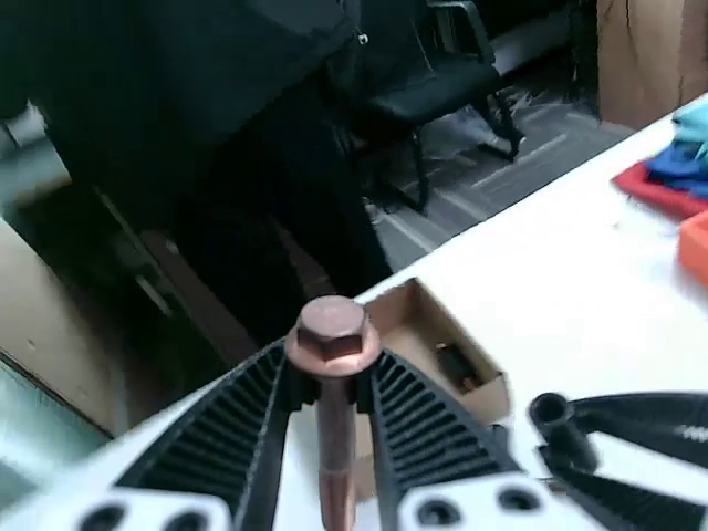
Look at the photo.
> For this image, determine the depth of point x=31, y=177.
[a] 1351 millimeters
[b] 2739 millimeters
a
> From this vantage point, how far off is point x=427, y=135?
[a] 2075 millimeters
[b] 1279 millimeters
a
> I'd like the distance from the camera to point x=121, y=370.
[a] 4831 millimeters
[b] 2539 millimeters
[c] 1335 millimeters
c
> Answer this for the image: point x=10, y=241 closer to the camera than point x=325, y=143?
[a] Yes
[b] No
b
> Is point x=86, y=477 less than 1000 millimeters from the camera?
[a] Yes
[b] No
a
